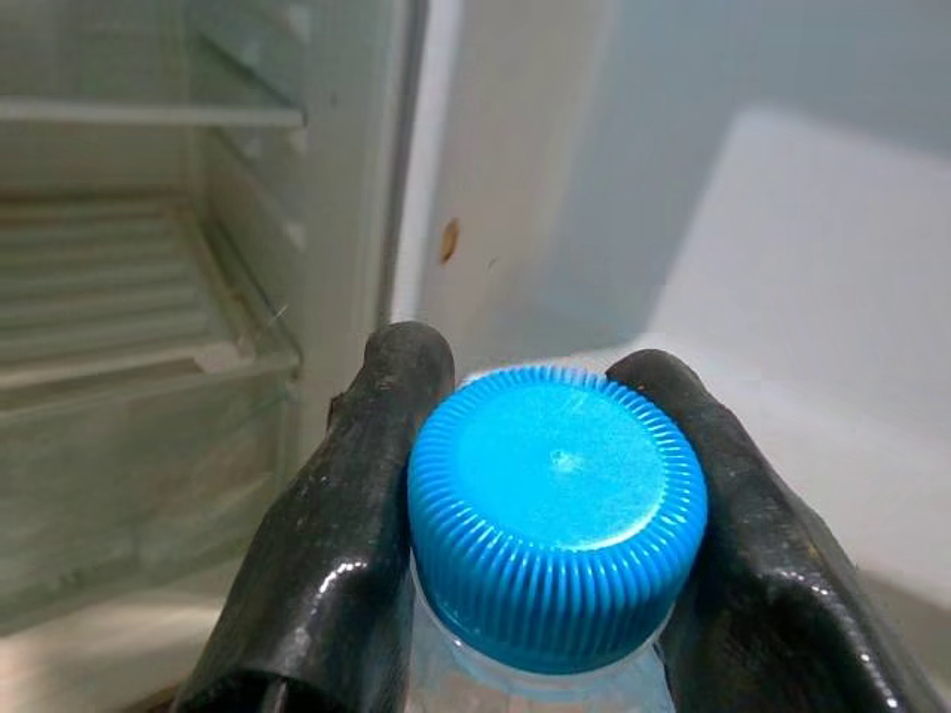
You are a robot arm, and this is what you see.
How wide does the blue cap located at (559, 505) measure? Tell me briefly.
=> About 3.2 cm across.
